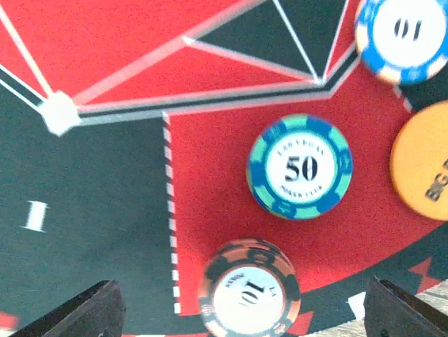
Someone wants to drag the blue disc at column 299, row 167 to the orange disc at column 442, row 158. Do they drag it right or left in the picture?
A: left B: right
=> B
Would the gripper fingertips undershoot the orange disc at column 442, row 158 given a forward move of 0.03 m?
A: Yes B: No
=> A
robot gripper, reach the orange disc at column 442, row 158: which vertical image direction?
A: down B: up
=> B
